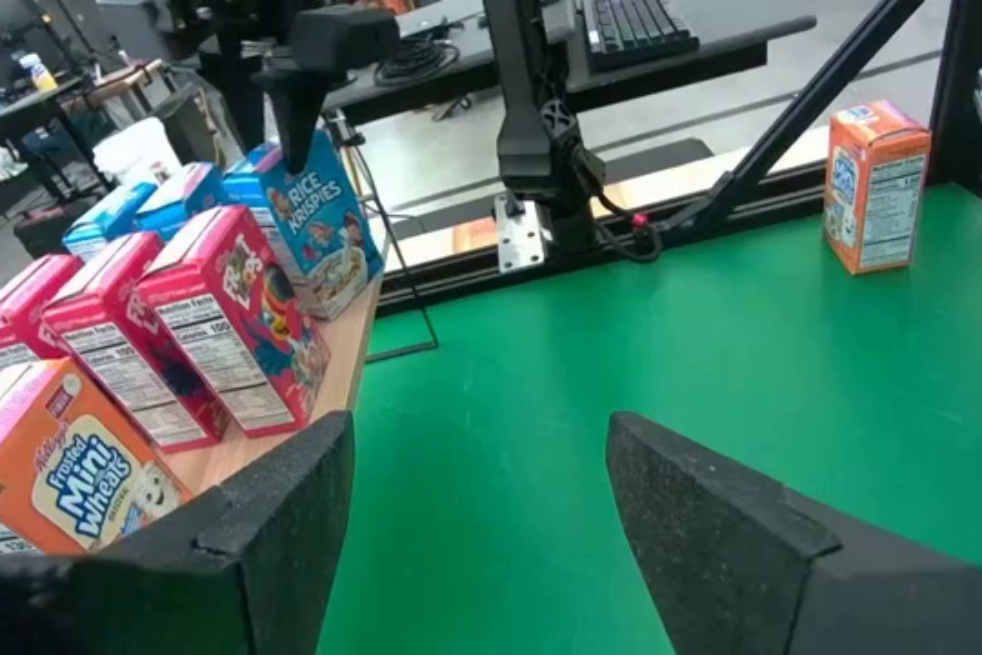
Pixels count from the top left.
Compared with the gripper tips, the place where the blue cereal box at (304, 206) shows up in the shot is higher.
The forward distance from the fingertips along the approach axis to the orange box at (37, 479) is 10.2 centimeters.
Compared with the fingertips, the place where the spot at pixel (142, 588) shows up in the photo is lower.
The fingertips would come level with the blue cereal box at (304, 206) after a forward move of 31.5 centimeters.
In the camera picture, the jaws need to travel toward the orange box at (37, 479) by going down.
